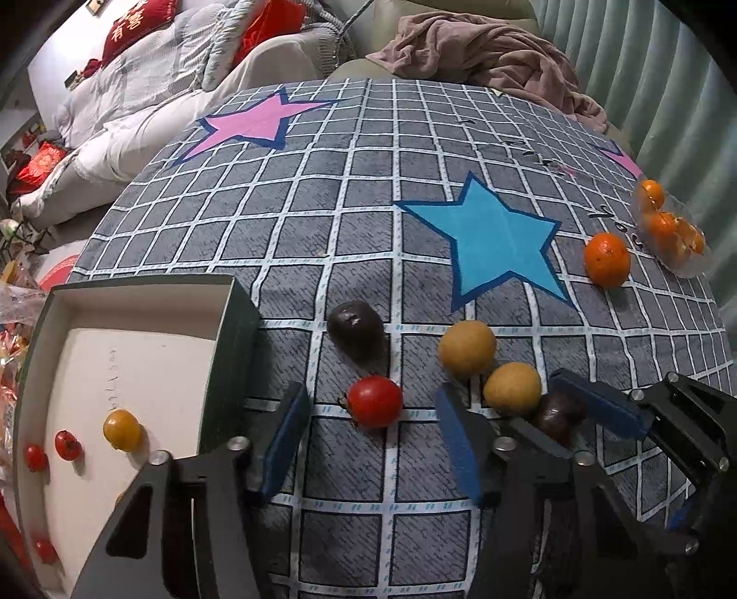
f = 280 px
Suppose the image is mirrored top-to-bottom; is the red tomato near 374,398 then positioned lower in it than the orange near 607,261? no
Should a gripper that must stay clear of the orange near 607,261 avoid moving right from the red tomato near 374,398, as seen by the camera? yes
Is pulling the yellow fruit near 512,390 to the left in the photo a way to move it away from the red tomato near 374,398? no
